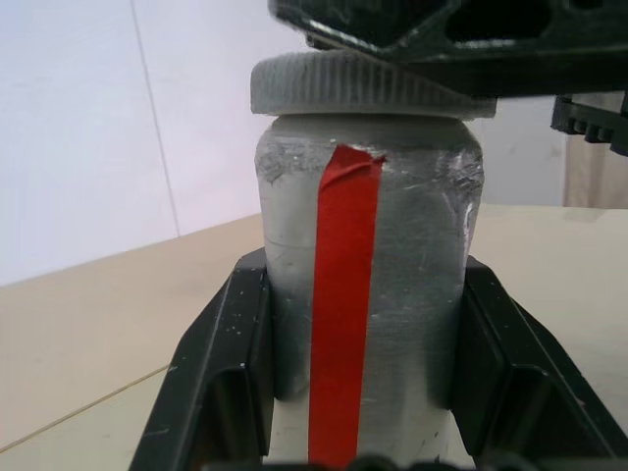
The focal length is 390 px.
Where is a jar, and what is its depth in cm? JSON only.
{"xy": [367, 294], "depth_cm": 6.5}
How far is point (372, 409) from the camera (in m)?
0.072
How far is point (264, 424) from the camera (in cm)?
6.6
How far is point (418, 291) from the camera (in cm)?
6.5
